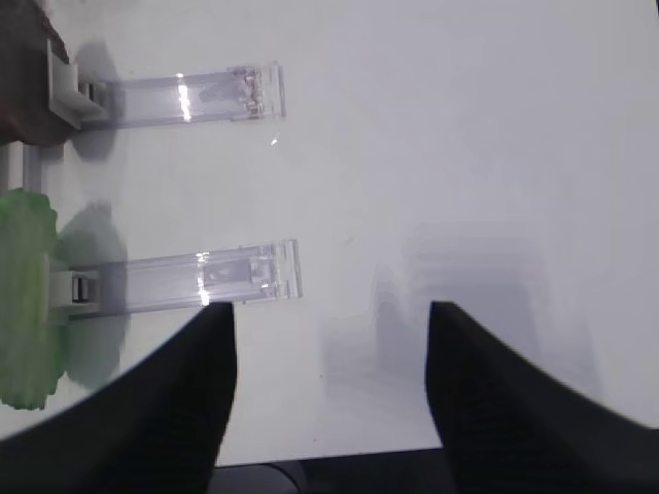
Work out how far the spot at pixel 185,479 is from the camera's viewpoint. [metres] ~0.086 m
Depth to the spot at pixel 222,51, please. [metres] ~0.357 m
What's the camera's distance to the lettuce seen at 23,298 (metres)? ~0.256 m
